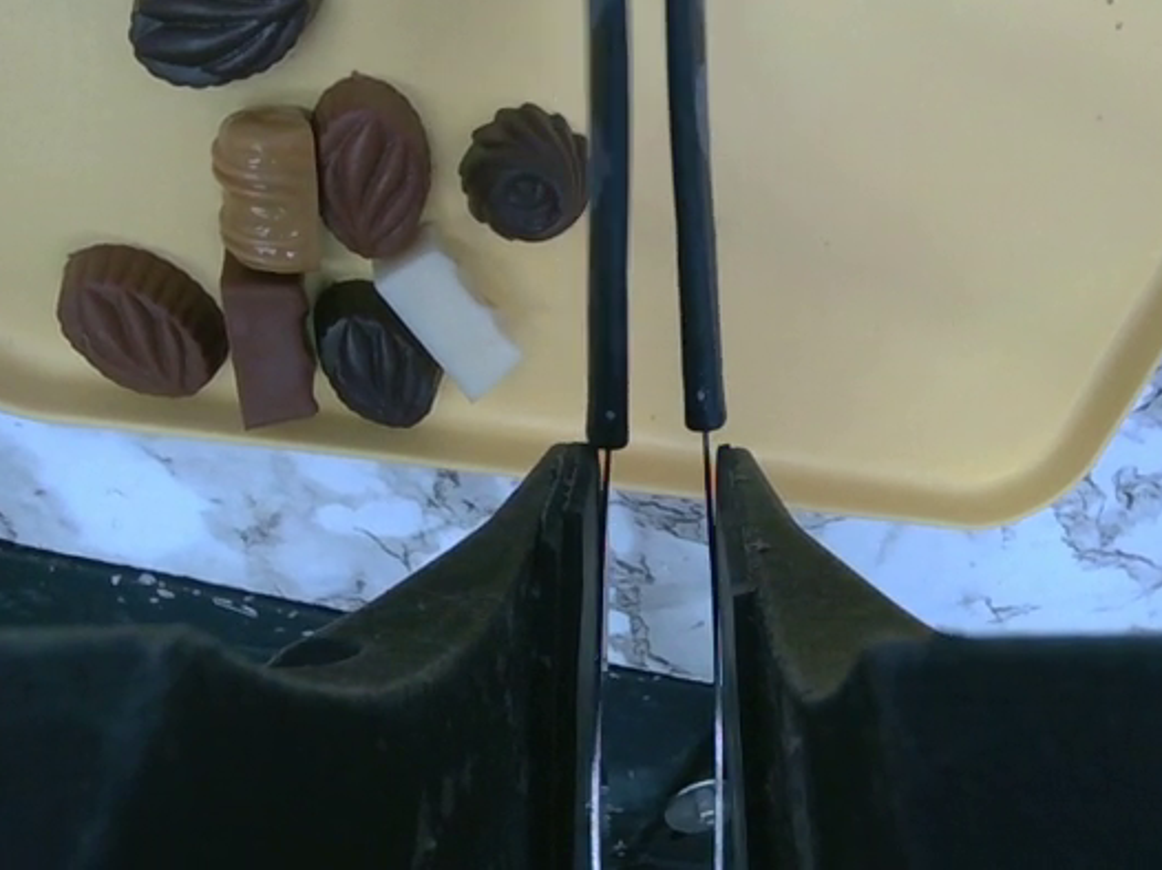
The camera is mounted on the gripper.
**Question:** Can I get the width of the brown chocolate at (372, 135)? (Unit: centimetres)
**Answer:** Around 2.1 cm across.

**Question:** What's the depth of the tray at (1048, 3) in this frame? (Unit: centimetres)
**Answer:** It's 22.0 cm away.

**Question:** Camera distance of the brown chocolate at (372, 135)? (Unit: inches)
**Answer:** Depth: 7.3 in.

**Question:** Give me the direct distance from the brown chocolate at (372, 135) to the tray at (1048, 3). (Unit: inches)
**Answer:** I'd say 6.0 in.

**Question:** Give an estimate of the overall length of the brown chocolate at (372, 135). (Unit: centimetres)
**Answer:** Around 3.7 cm, longest side.

